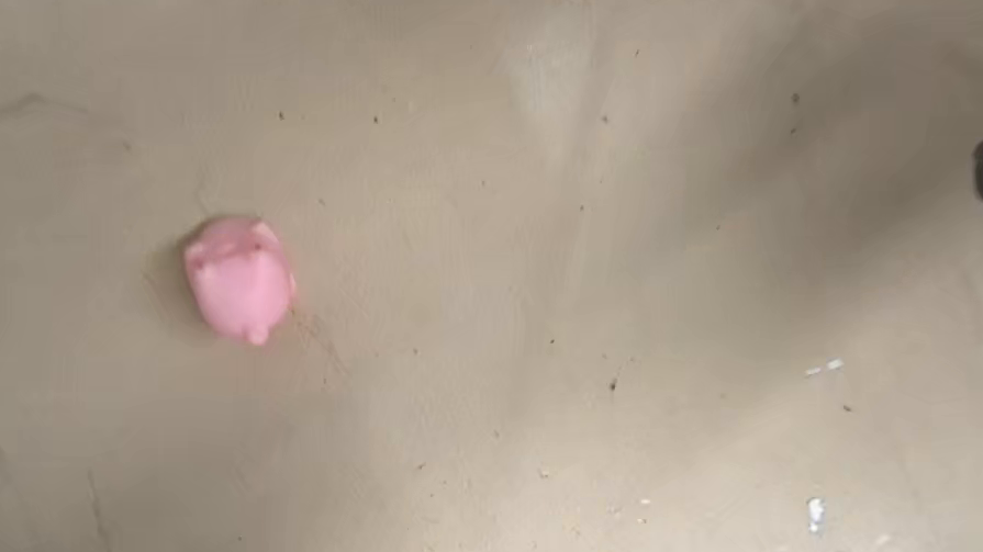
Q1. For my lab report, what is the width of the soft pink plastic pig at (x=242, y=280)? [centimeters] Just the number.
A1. 2.9

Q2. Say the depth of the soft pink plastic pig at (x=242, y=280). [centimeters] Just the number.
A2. 22.2

